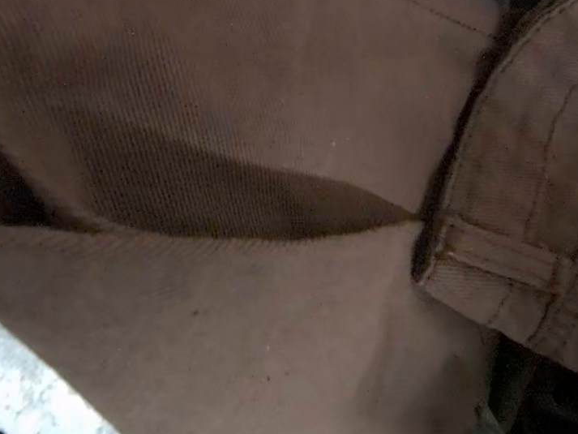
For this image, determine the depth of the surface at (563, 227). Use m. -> The camera is 0.213 m from the surface at (563, 227).
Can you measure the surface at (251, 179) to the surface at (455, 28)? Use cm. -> It comes to 10.6 cm.
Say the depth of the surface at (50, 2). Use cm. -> 10.8 cm.
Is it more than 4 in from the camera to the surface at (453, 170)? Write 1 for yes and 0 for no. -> 1
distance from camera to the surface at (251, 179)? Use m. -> It's 0.155 m away.
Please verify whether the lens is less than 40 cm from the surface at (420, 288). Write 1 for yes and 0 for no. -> 1
